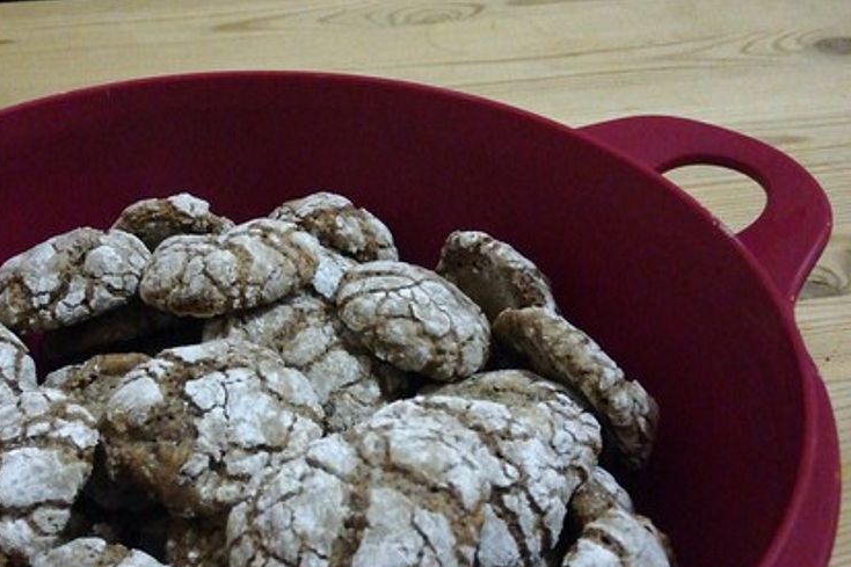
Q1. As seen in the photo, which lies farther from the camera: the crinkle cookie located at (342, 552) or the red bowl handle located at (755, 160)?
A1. The red bowl handle.

